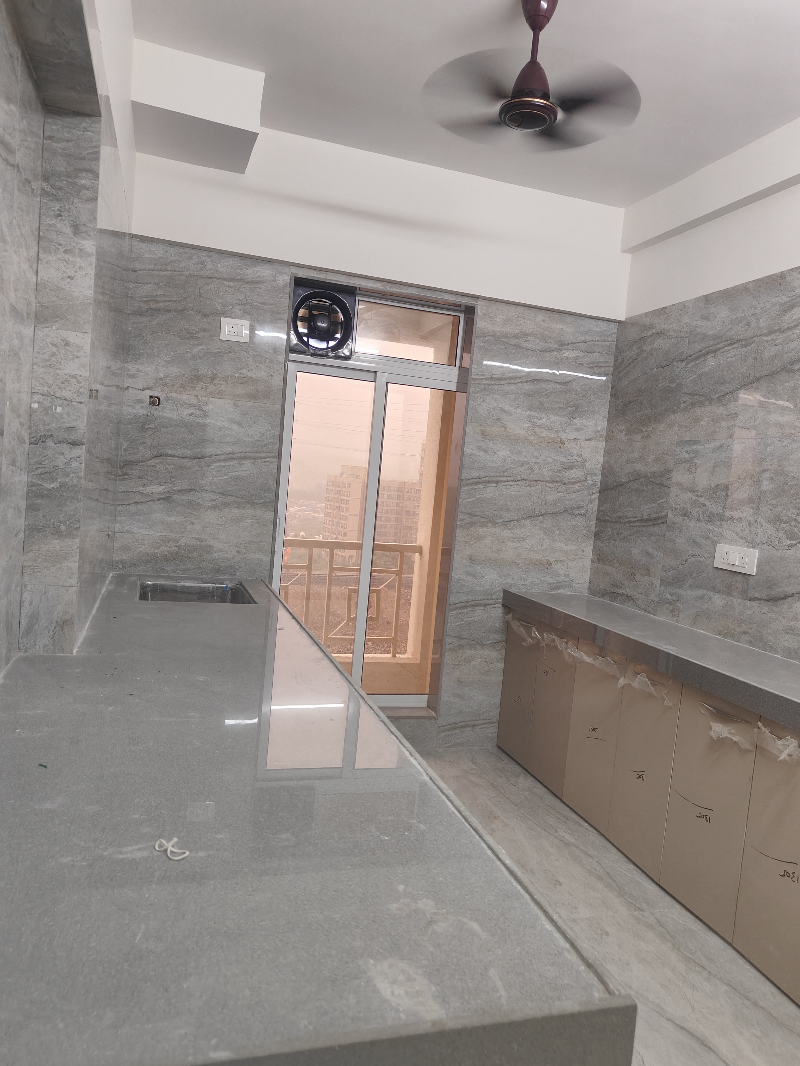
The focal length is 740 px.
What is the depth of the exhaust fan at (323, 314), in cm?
341.8
